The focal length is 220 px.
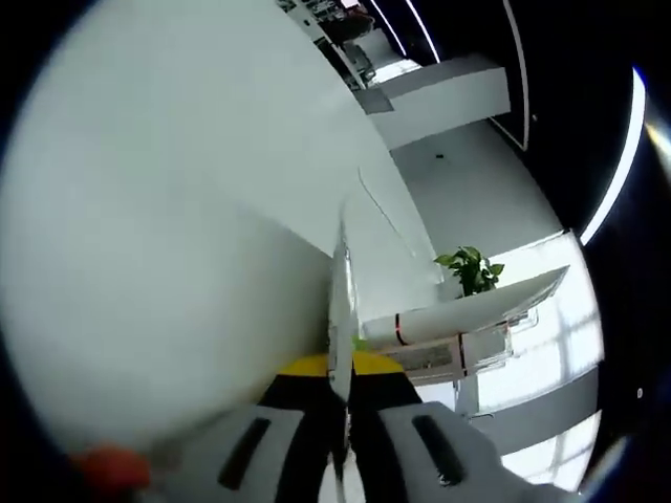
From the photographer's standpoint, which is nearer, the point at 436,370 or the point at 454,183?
the point at 436,370

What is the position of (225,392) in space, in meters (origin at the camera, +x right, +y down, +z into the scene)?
(-0.048, 0.059, 0.070)

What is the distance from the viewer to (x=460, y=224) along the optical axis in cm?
245.3

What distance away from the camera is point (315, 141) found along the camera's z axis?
225 mm

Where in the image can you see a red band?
[397,329]

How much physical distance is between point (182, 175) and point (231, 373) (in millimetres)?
93

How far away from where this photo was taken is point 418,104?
6.796 feet

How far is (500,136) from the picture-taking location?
8.134ft

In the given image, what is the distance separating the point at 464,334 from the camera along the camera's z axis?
0.133 metres

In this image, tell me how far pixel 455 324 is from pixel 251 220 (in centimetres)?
15.3

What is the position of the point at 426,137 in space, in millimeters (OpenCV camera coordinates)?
(1442, -1892, 3114)

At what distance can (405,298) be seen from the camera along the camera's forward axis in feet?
1.173

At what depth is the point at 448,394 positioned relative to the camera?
0.592 m

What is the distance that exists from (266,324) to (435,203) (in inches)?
117.84

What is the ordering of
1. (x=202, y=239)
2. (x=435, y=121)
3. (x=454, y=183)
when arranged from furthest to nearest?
1. (x=454, y=183)
2. (x=435, y=121)
3. (x=202, y=239)

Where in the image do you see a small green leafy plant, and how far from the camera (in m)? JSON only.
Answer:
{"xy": [472, 270], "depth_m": 0.902}

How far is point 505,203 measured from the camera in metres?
2.213

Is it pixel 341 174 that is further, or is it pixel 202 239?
pixel 341 174

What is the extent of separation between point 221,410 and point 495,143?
389.8 centimetres
